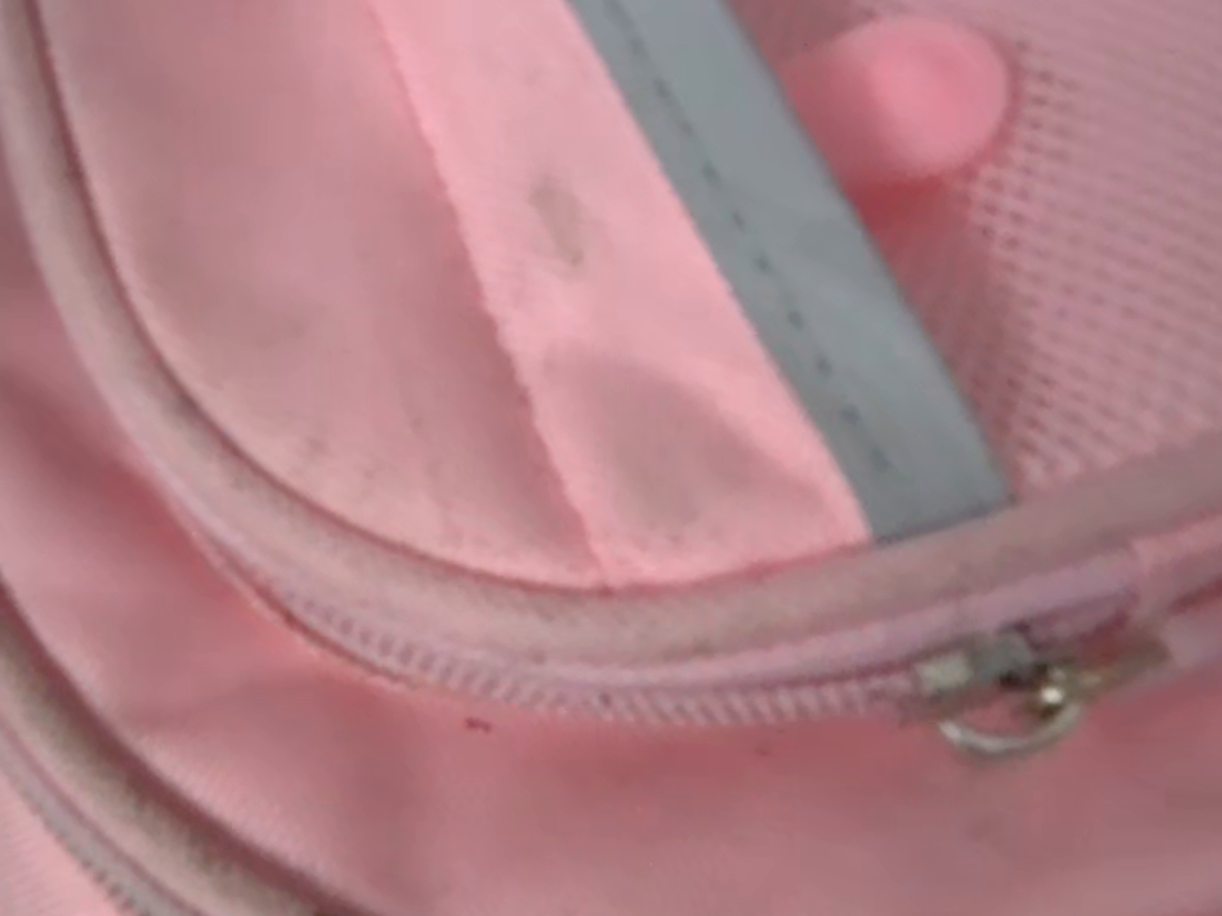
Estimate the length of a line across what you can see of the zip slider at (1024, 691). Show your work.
True size: about 1.7 cm
Opposite edges: (933, 714), (1169, 655)
Apparent size = sqrt((1169 - 933)^2 + (714 - 655)^2) = 243 px
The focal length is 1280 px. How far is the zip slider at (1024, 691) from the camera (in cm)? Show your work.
Depth = focal length * true size / apparent size = 1280 * 1.7 / 243 = 9.0 cm
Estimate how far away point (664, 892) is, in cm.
9.1
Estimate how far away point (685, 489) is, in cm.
9.3
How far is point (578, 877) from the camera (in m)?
0.092
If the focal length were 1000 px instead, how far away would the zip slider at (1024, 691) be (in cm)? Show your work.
Depth = focal length * true size / apparent size = 1000 * 1.7 / 243 = 7.0 cm
